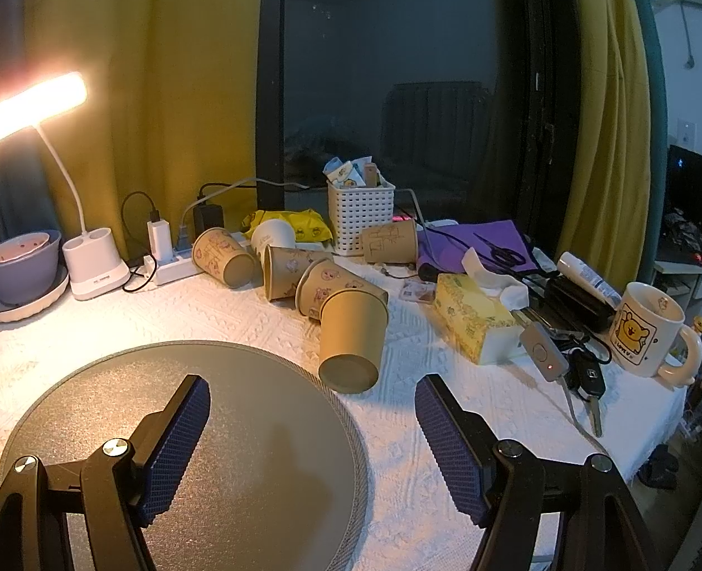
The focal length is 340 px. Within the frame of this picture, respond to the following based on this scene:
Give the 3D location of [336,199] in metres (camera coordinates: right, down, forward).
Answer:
(-0.022, -0.137, 0.537)

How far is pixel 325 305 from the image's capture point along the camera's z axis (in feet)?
1.106

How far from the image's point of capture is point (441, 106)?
85.7cm

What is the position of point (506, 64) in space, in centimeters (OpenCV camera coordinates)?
(53.6, -71.8, 87.8)

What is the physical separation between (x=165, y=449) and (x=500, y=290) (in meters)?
0.370

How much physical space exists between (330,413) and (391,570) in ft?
0.463

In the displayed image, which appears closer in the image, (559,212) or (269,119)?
(269,119)

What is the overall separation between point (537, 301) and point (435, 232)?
0.217 m

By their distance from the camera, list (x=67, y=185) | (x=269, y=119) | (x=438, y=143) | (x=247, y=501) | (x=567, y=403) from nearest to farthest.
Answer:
(x=247, y=501) → (x=567, y=403) → (x=67, y=185) → (x=269, y=119) → (x=438, y=143)

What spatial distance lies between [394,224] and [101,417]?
0.460 metres

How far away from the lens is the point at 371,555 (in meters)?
0.165

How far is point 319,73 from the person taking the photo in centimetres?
59.4

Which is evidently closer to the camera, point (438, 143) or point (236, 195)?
point (236, 195)

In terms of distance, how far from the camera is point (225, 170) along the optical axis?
0.508 meters

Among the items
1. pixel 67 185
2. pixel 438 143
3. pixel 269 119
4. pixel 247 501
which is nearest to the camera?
pixel 247 501

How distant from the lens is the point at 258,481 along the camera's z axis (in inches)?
8.15

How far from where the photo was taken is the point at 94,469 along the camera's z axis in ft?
0.178

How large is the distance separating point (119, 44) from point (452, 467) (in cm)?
59.2

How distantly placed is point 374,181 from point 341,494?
47.5 centimetres

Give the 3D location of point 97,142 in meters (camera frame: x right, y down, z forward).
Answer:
(-0.369, -0.217, 0.375)

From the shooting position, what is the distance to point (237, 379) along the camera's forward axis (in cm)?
29.9

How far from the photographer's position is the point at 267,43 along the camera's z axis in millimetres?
491
